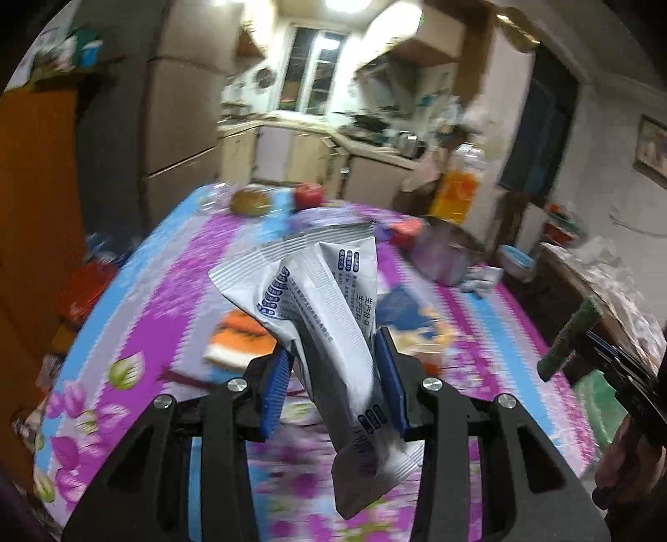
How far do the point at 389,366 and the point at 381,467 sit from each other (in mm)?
46

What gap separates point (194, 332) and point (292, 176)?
2921 mm

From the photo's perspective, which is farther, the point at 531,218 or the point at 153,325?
the point at 531,218

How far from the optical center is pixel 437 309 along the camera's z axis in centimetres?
39.9

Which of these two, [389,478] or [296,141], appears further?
[296,141]

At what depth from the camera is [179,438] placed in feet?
0.180

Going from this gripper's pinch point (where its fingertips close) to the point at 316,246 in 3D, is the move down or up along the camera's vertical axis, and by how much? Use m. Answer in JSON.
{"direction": "up", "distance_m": 0.048}

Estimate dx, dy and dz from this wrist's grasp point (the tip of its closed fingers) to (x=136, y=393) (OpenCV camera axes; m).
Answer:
(-0.197, 0.082, 0.044)

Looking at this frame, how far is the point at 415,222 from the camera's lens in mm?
590

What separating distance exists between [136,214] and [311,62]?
3232 mm

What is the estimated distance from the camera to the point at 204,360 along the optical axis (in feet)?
0.767

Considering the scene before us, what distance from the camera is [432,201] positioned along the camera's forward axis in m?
1.496

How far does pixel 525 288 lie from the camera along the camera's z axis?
1.265m

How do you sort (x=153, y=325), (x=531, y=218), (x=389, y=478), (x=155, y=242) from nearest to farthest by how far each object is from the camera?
(x=389, y=478) → (x=153, y=325) → (x=155, y=242) → (x=531, y=218)

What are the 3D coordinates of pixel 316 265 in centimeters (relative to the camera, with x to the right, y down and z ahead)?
(-0.8, -0.4, 11.0)

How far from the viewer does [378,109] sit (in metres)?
2.328

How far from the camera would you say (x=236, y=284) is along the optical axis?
0.097 meters

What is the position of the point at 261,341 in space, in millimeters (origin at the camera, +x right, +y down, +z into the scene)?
(-79, 70, 256)

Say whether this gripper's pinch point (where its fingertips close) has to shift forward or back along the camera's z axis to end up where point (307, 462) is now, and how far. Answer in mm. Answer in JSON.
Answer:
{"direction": "forward", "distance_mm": 47}

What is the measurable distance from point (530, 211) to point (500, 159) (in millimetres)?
590

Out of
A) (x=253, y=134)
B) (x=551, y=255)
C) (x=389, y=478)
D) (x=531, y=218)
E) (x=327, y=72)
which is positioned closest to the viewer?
(x=389, y=478)

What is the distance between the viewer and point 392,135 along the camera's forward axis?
75.02 inches

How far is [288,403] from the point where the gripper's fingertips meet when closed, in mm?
136

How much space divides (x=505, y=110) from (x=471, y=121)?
0.354 metres

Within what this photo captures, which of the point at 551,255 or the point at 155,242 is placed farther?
the point at 551,255

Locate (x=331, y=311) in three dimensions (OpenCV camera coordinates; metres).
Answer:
(-0.002, 0.014, 0.102)

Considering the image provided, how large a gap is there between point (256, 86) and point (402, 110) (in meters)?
1.940
